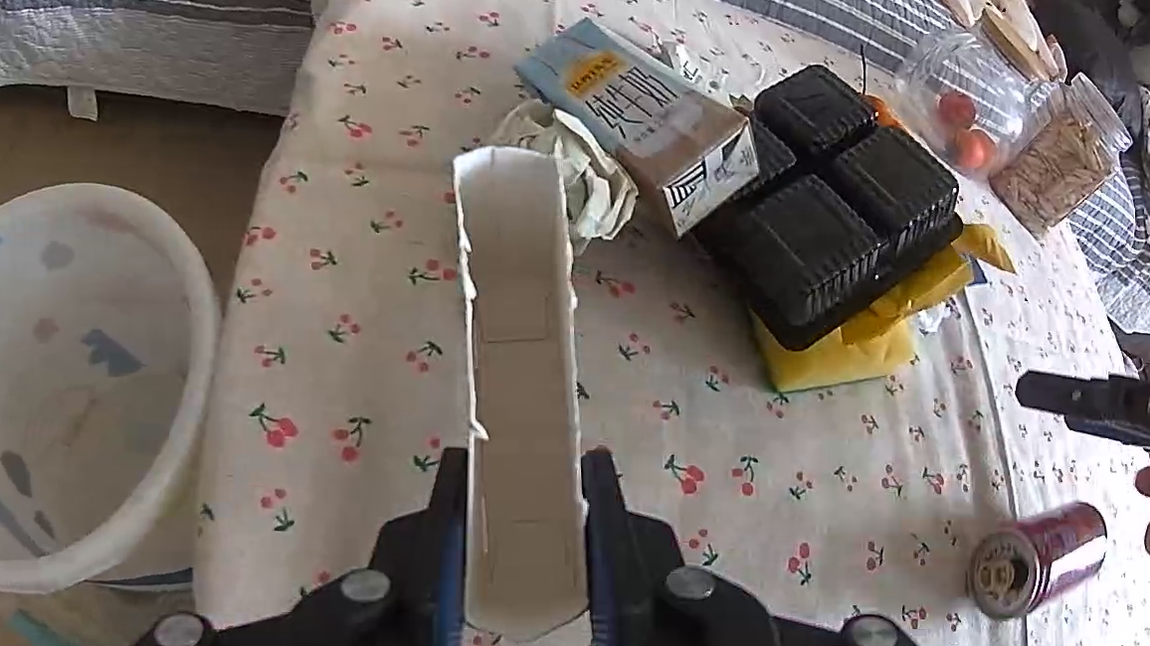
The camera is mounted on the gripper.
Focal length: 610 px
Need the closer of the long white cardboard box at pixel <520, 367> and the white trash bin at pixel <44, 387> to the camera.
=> The long white cardboard box.
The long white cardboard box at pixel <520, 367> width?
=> Around 2.1 cm.
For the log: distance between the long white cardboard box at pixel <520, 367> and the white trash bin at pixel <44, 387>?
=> Around 34.7 cm.
